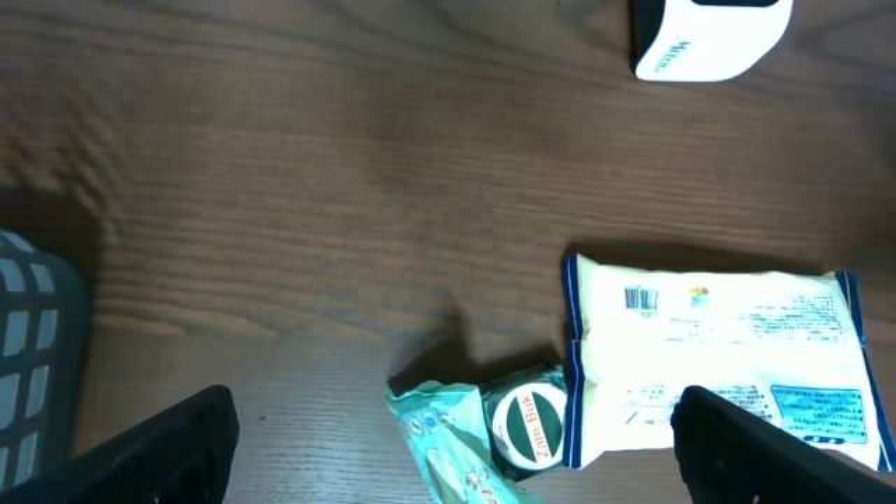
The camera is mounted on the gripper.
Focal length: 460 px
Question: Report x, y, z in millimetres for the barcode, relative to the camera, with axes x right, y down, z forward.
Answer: (115, 26, 279)

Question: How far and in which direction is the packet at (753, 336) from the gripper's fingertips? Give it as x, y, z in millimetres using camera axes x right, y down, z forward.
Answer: (203, 22, 206)

